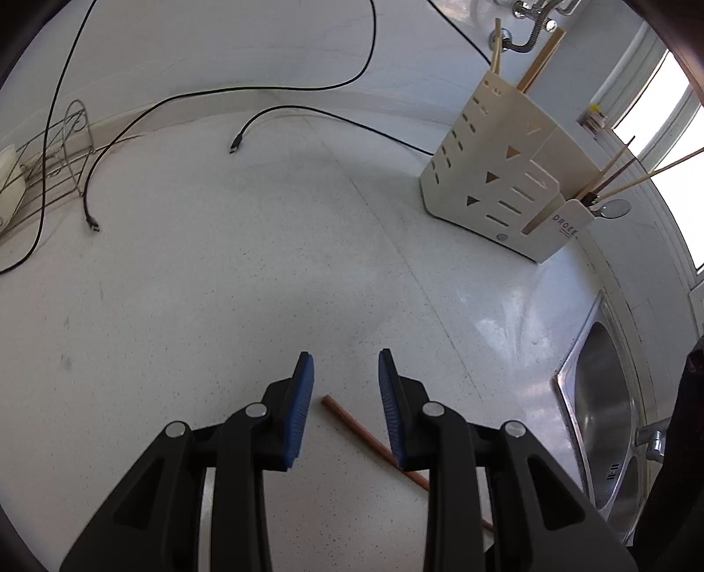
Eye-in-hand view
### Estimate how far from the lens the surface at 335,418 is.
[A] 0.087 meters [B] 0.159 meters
B

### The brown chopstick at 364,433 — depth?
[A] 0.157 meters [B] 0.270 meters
A

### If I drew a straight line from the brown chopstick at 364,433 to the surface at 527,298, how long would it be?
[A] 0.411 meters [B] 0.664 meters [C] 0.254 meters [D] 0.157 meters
C

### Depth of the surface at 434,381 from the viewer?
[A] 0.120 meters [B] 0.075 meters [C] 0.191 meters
C

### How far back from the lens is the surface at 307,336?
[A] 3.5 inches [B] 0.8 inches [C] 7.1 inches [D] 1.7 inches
C

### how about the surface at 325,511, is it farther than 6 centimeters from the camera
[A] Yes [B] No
A

